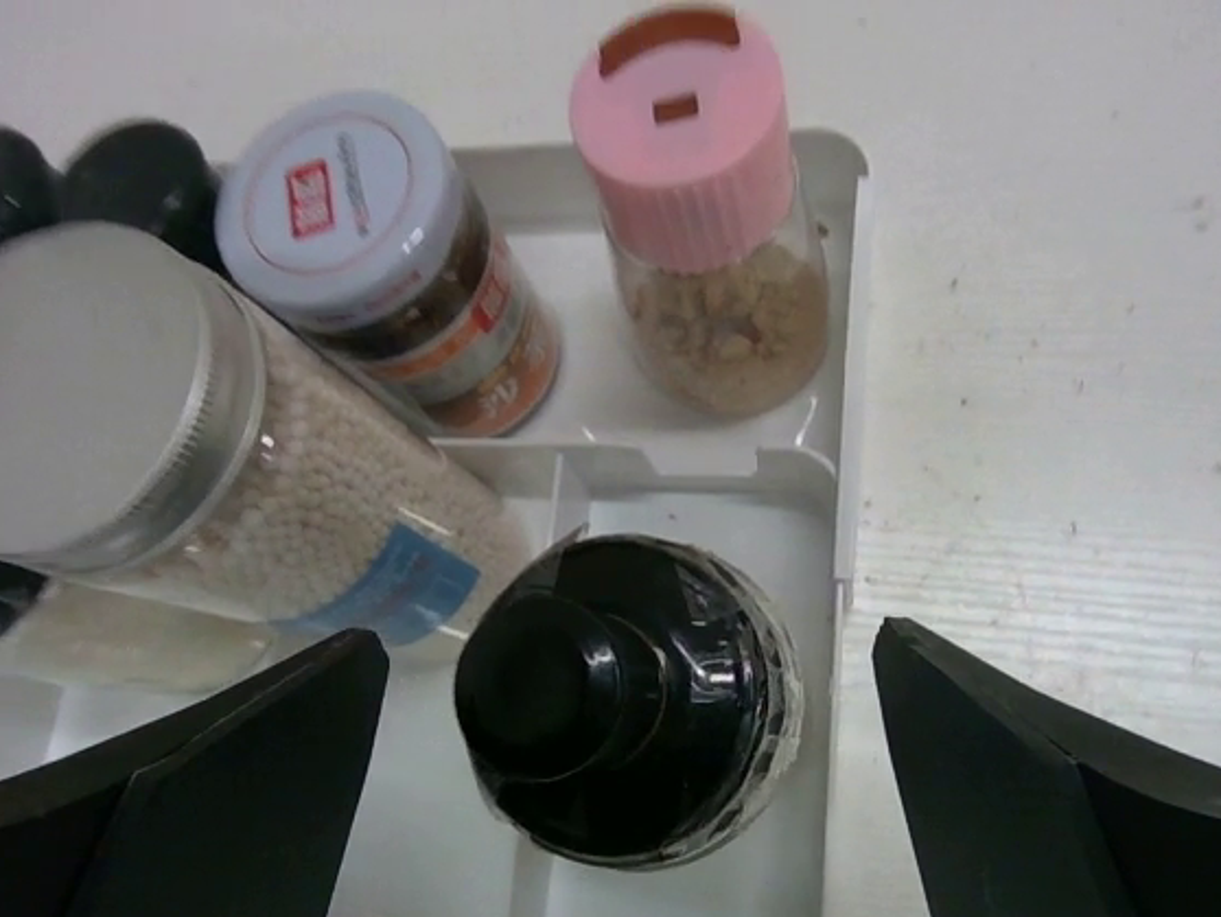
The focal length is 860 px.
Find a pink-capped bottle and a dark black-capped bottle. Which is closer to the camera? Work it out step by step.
Pink-capped bottle: pixel (679, 110), depth ≈ 18.0 cm
Dark black-capped bottle: pixel (631, 683), depth ≈ 12.1 cm
Depths: 12.1 < 18.0
Answer: dark black-capped bottle
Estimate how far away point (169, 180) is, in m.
0.207
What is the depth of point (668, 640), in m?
0.135
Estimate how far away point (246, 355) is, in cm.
13.9
